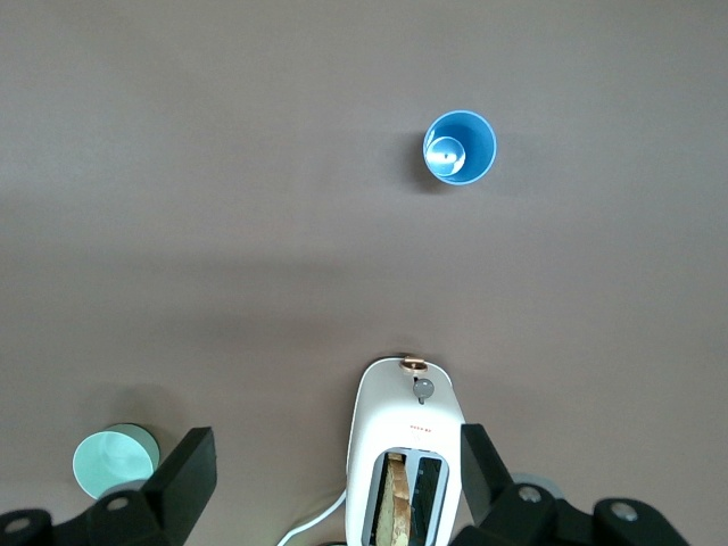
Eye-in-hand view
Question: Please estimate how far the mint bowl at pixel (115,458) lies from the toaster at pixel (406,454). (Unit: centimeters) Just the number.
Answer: 47.2

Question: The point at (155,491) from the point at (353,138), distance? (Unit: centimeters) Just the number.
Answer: 54.5

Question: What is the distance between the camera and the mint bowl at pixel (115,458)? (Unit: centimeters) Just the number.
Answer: 67.7

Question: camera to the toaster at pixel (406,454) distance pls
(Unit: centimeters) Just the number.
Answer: 51.6

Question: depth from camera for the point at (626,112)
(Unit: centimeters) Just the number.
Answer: 58.5

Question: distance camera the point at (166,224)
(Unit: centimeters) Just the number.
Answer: 62.7

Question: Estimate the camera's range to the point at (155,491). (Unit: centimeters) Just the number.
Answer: 11.5

